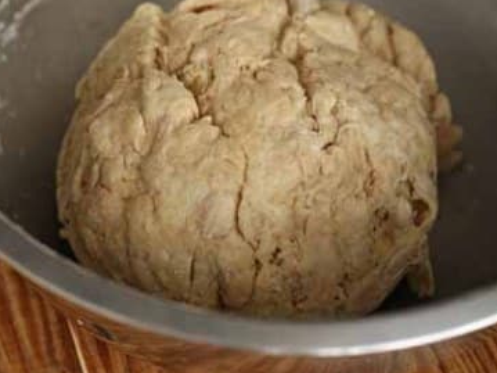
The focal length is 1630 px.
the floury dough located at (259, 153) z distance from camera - 62.7 centimeters
